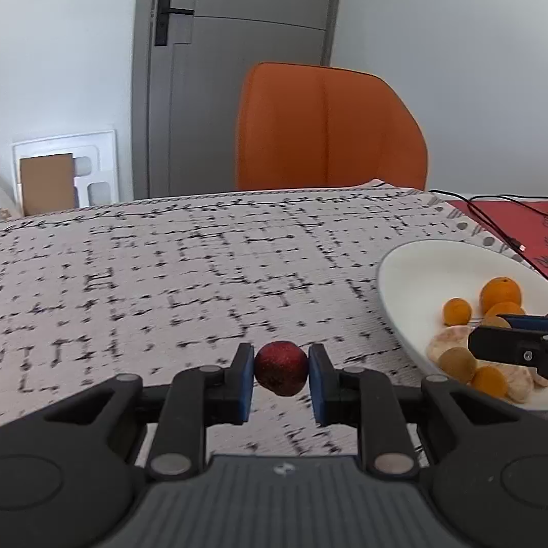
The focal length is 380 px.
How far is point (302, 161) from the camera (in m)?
0.741
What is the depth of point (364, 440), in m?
0.068
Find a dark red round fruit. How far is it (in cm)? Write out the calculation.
Location: (281, 367)
Edges: (281, 340), (281, 396)
Size in the image = 396 - 340 = 56 px
Physical size ~ 2.1 cm
Depth = focal length * physical size / size in the image = 380 * 2.1 / 56 = 14.2 cm
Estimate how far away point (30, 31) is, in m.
1.024
